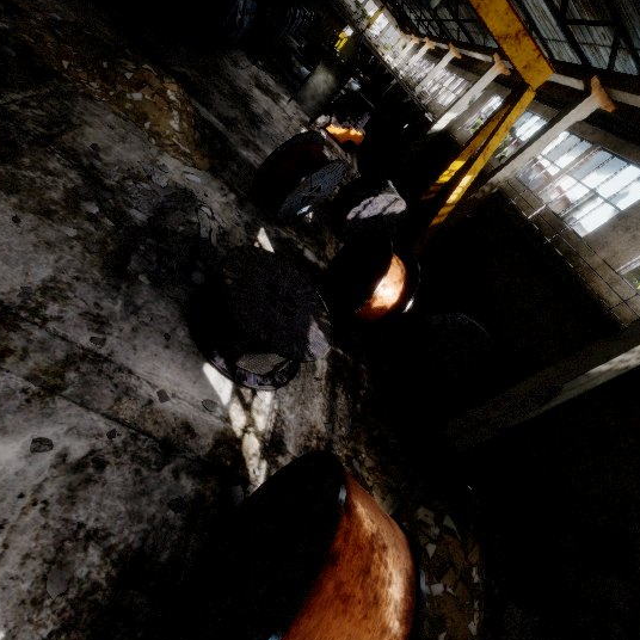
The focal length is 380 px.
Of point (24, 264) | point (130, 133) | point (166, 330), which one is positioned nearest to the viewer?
point (24, 264)

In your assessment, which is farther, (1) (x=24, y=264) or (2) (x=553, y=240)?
(2) (x=553, y=240)

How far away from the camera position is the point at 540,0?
1436 centimetres

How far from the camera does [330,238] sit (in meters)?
10.9

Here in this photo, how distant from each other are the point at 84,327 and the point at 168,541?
7.94ft

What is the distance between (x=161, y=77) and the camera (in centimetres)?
789

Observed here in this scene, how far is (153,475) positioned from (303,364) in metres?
3.15

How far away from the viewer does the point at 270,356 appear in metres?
5.40

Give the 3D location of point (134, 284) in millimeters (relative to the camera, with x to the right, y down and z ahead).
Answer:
(-2479, -479, 5187)

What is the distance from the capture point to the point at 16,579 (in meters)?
2.95

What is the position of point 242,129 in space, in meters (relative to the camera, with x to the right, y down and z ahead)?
(-2.27, -5.64, 11.14)

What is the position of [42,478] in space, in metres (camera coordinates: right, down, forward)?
(-2.34, 1.33, 3.38)

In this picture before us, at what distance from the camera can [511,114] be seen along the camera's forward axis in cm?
1050

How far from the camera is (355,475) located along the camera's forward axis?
19.6 ft

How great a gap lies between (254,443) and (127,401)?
1.65m

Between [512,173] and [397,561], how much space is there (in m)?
12.7

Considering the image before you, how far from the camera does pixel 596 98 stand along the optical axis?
10.6 metres

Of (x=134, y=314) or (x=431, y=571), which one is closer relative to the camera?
(x=134, y=314)

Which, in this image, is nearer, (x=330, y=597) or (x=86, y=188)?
(x=330, y=597)

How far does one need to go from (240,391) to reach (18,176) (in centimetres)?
395

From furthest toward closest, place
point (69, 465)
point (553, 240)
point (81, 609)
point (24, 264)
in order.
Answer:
point (553, 240) > point (24, 264) > point (69, 465) > point (81, 609)

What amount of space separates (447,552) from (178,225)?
252 inches

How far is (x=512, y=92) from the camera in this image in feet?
35.6
